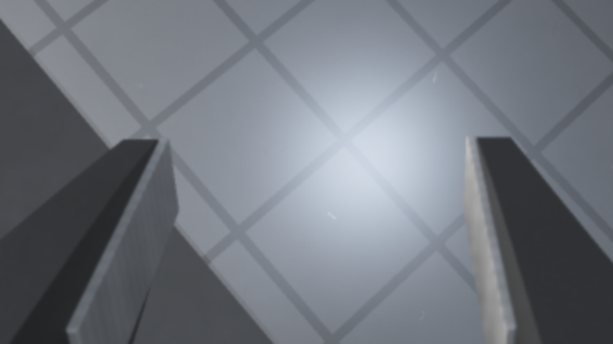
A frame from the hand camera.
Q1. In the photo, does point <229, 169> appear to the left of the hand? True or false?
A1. True.

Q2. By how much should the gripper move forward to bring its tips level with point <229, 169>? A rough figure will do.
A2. 18 centimeters.

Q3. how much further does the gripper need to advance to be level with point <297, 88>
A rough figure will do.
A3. 20 centimeters.

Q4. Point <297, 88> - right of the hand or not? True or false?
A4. False.

